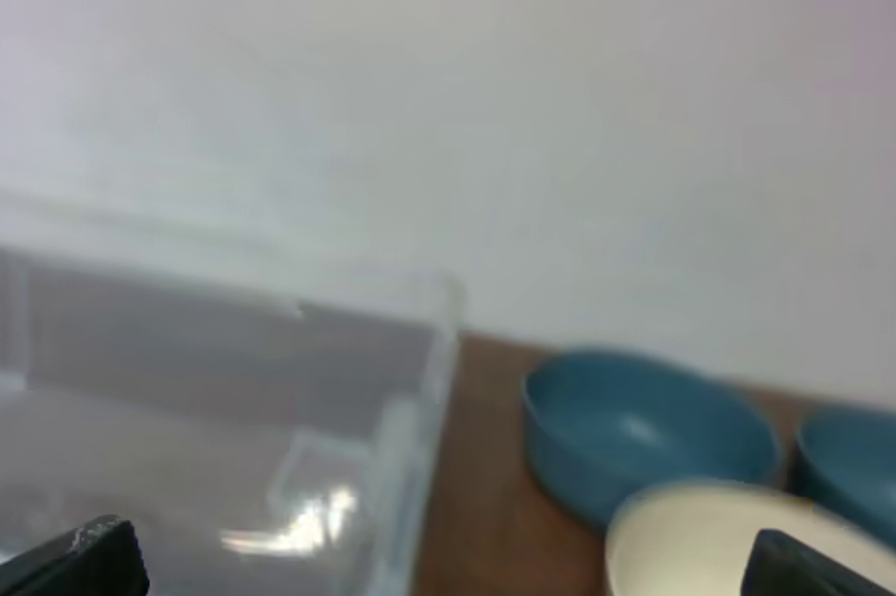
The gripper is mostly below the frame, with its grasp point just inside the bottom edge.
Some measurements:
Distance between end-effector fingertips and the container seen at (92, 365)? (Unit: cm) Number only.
39.6

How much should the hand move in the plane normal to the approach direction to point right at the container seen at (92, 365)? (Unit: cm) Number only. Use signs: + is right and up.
-23.0, -11.4

